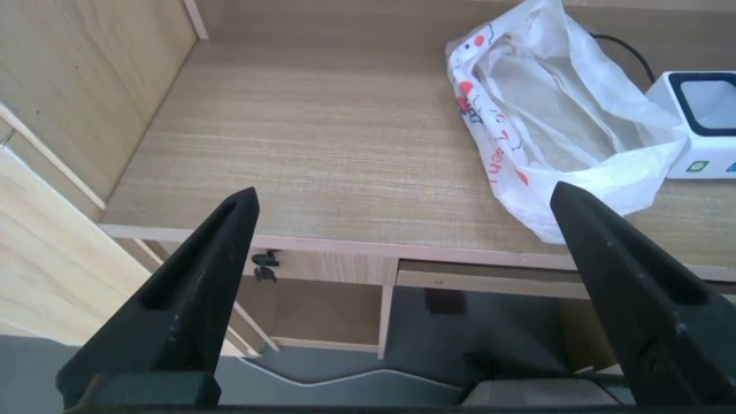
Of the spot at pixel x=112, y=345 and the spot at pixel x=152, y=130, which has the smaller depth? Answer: The spot at pixel x=112, y=345.
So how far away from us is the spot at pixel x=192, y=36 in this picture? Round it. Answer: Approx. 55 centimetres.
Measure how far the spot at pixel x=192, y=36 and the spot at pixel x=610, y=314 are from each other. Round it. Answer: Approx. 62 centimetres.
